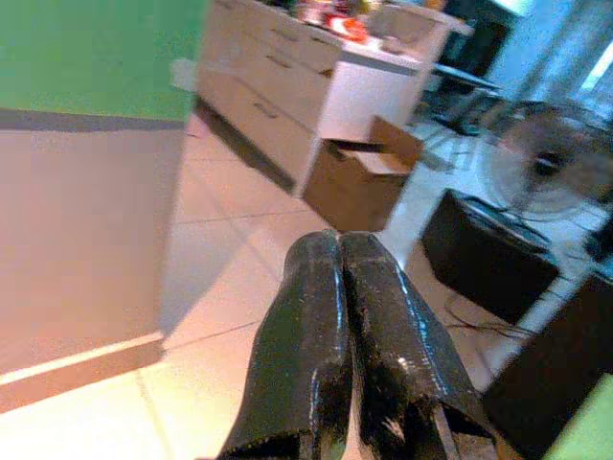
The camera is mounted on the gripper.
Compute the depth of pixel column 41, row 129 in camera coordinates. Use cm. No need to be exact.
Estimated at 51 centimeters.
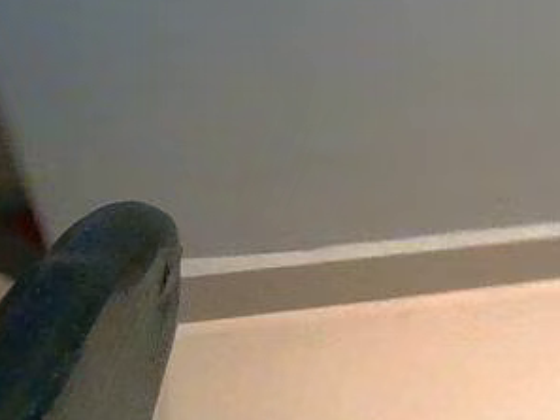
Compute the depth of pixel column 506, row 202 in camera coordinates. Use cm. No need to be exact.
Estimated at 87 centimeters.
